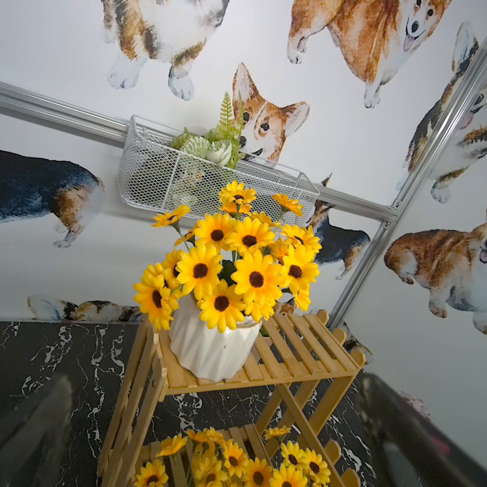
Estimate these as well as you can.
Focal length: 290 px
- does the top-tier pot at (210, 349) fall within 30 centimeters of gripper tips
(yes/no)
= yes
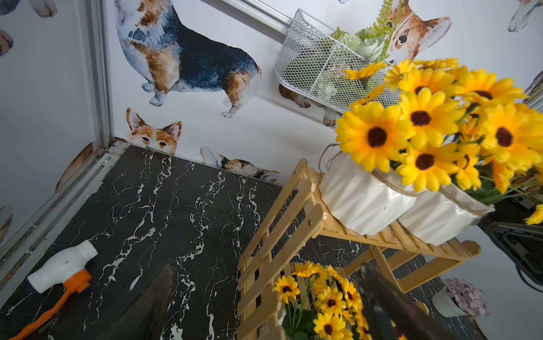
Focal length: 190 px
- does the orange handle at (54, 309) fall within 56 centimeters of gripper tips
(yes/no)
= yes
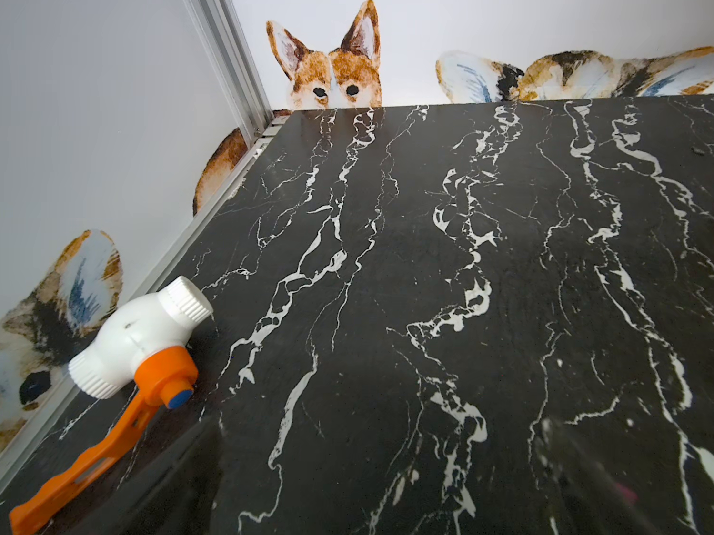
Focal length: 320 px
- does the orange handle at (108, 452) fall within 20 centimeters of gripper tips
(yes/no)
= yes
